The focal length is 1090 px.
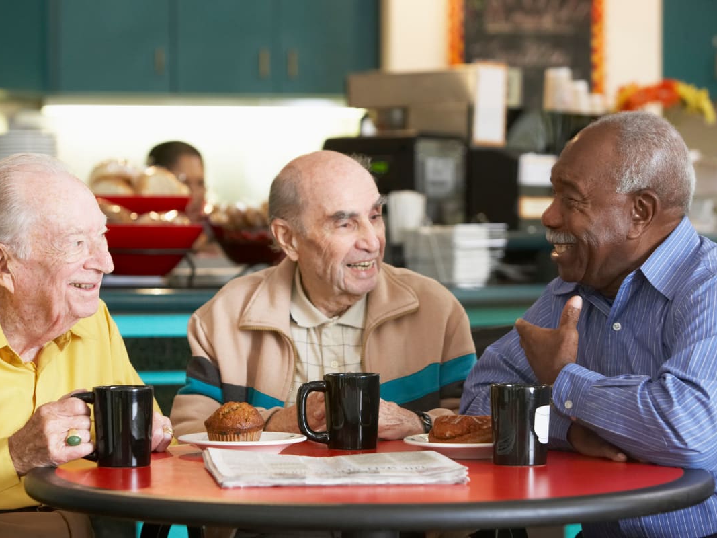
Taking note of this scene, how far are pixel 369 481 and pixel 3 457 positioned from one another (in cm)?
60

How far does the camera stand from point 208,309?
2.20 metres

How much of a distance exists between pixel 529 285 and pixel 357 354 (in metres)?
1.36

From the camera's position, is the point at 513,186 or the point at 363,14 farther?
the point at 363,14

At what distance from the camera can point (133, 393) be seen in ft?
4.66

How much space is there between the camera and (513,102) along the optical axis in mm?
5125

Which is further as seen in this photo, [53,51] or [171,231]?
[53,51]

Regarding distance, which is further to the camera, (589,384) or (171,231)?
(171,231)

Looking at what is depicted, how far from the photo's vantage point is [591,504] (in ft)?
3.92

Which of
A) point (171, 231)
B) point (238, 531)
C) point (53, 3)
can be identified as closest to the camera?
point (238, 531)

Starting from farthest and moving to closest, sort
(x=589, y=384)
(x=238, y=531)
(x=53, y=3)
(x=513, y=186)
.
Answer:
(x=53, y=3), (x=513, y=186), (x=238, y=531), (x=589, y=384)

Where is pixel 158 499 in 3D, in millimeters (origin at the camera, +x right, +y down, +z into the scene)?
(-221, 254, 1207)

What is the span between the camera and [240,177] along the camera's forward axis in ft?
24.4

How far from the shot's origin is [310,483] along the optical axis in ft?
4.15

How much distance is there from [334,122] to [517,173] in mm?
2938

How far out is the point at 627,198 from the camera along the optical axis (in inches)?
70.0

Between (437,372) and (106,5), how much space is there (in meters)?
5.30

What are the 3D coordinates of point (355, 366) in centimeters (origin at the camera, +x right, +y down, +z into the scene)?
(-1, 20, 219)

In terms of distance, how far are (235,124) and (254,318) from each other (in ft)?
17.7

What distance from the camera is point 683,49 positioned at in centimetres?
743

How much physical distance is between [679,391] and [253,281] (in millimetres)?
1033

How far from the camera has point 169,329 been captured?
9.51ft

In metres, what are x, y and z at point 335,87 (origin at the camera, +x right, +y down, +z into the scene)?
(-0.15, -1.17, 7.03)
